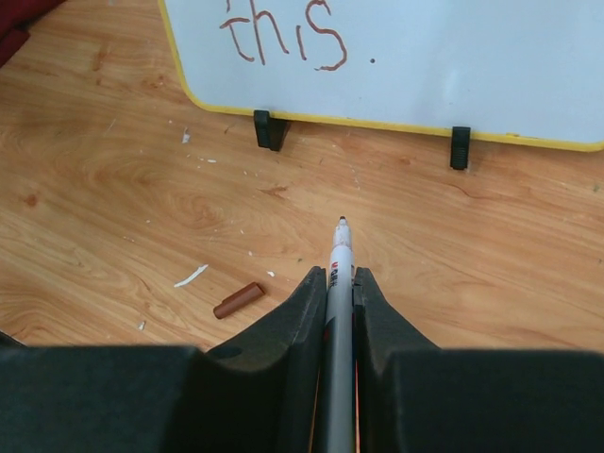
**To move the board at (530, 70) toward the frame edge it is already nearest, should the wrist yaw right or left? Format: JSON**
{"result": "left"}

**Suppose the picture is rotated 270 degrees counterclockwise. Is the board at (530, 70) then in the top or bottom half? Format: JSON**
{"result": "bottom"}

